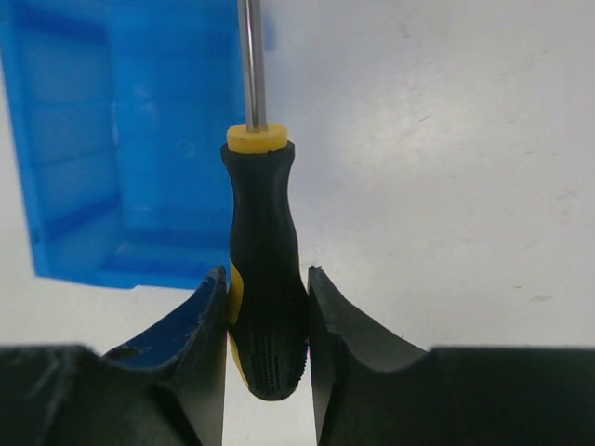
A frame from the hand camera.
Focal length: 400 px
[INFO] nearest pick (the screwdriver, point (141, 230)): the screwdriver
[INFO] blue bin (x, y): (66, 158)
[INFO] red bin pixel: no red bin in this image
